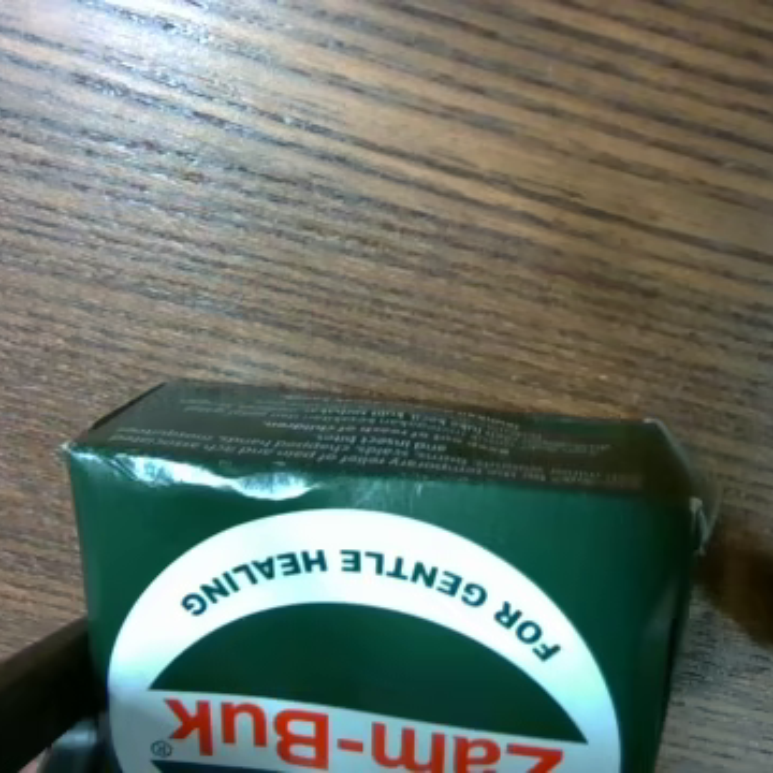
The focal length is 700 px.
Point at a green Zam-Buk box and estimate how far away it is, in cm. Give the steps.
Position in the image: (385, 572)
Opposite edges: (86, 577), (688, 577)
Span in the image = 688 - 86 = 602 px
Actual span ≈ 6.6 cm
Depth = focal length × actual span / span in the image = 700 × 6.6 / 602 = 7.7 cm
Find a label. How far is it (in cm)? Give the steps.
Position in the image: (314, 557)
Opposite edges: (117, 640), (582, 640)
Span in the image = 582 - 117 = 465 px
Actual span ≈ 5.2 cm
Depth = focal length × actual span / span in the image = 700 × 5.2 / 465 = 7.8 cm
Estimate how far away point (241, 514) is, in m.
0.074
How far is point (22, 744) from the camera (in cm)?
7.0
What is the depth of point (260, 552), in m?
0.074
